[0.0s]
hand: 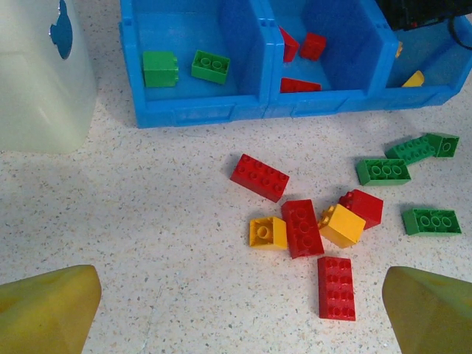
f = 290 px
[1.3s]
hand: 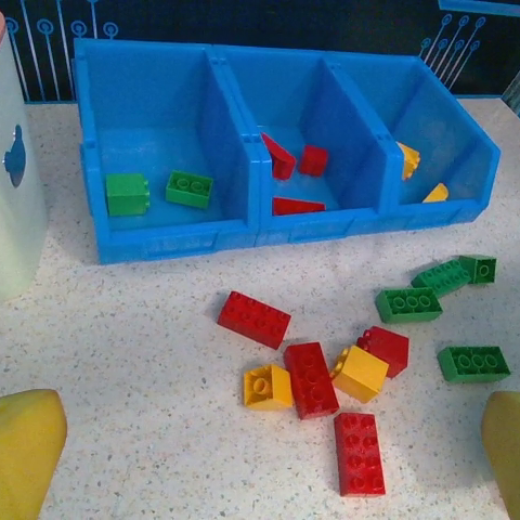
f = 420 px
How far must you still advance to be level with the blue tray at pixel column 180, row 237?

0.290 m.

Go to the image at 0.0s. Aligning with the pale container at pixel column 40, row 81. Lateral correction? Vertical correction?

Left 0.163 m and up 0.037 m.

